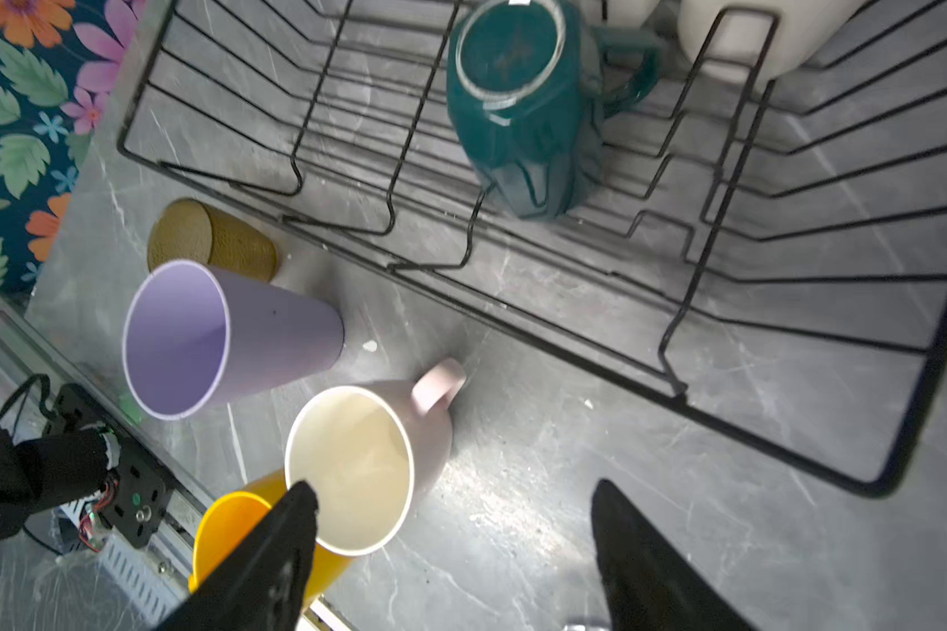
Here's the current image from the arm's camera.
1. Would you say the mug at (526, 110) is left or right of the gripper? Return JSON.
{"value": "right"}
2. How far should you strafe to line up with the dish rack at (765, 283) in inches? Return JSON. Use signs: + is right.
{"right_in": 7.9}
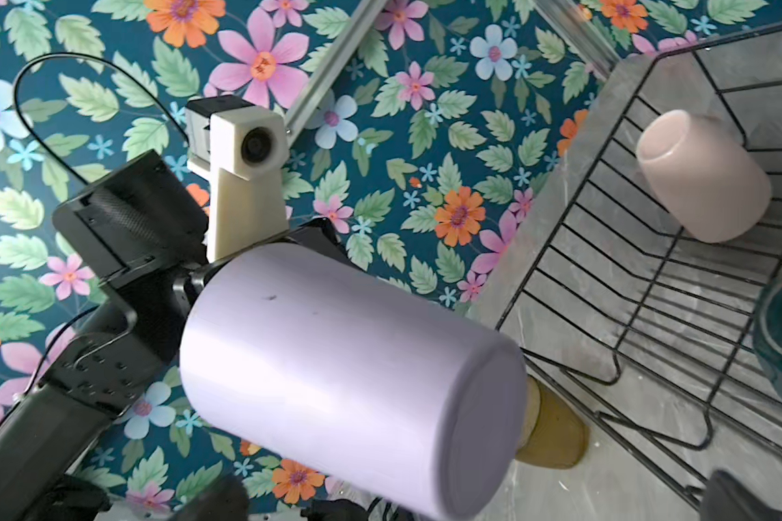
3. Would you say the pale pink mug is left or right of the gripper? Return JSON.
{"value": "right"}
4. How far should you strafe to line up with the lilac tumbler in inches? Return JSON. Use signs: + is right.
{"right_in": -1.9}
